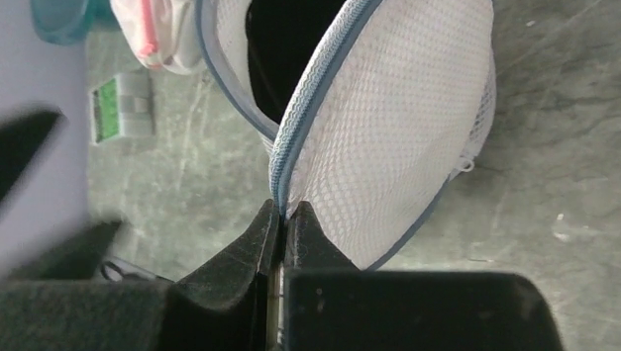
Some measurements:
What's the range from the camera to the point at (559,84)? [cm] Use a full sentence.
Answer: The point at (559,84) sits 24.5 cm from the camera.
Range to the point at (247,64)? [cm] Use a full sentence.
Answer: In camera coordinates, the point at (247,64) has a depth of 24.1 cm.
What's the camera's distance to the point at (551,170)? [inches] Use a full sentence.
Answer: The camera sees the point at (551,170) at a depth of 9.9 in.
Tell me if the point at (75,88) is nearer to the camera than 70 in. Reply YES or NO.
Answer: YES
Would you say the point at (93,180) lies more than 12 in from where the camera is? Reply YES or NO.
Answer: YES
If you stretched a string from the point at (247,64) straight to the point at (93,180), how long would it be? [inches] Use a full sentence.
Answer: Between the point at (247,64) and the point at (93,180), the distance is 23.5 in.
